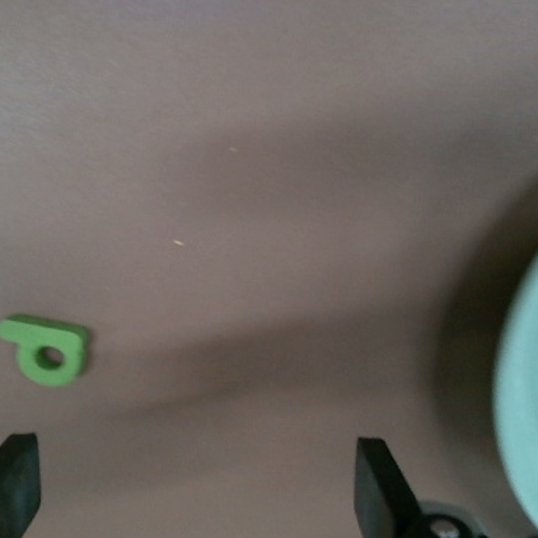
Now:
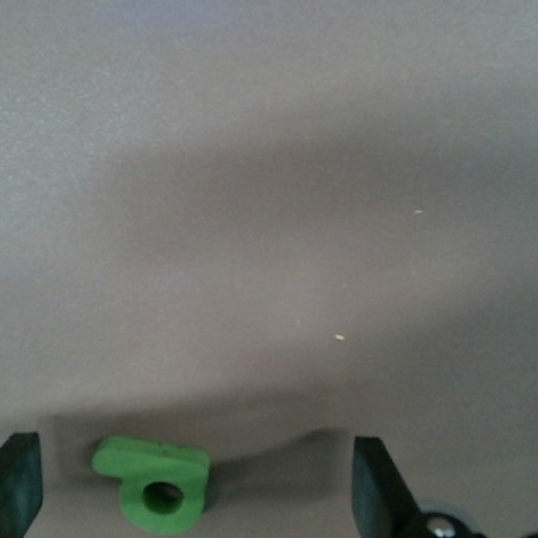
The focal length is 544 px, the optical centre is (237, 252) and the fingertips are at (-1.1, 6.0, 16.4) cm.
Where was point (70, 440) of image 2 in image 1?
out of view
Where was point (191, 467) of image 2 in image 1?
[71, 336]
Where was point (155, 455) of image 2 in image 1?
[45, 326]
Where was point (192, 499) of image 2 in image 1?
[72, 360]
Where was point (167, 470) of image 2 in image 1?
[52, 337]
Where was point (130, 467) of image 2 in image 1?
[25, 334]
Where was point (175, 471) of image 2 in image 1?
[59, 339]
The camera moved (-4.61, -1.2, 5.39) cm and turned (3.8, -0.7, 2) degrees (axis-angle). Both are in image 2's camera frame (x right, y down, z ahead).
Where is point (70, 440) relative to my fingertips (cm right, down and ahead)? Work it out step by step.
Match in image 1: out of view, so can't triangulate
Depth ≈ 15.5 cm
Right of the camera = (x − centre x) × depth / focal length = (70 − 237) × 15.5 / 544 = -4.8 cm
Down from the camera = (y − centre y) × depth / focal length = (440 − 252) × 15.5 / 544 = 5.4 cm
Offset = (right, down, depth) − fingertips = (-4.8, 5.4, 15.5) − (-1.1, 6.0, 16.4) = (-3.7, -0.6, -0.9) cm
Between the fingers? maybe
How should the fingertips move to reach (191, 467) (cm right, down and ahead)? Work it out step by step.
Match in image 1: (71, 336)
Lens distortion: small
Corrected for the turn = (71, 336) rotated by (-3.8, 0.7, -2) degrees = (80, 379)
Parallax in x = 80 − 191 = -111 px
Pixels from centre = 80 − 237 = -157 px
Depth = (focal length × move right − pixels from centre × move ahead) / parallax = (544 × (-4.61) − (-157) × 5.39) / (-111) = (-2507.84 − (-846.23)) / (-111) = -1661.61 / (-111) = 15.0 cm
Right of the camera = (x − centre x) × depth / focal length = (191 − 237) × 15.0 / 544 = -1.3 cm
Down from the camera = (y − centre y) × depth / focal length = (467 − 252) × 15.0 / 544 = 5.9 cm
Offset = (right, down, depth) − fingertips = (-1.3, 5.9, 15.0) − (-1.1, 6.0, 16.4) = (-0.2, -0.1, -1.4) cm
Between the fingers? yes
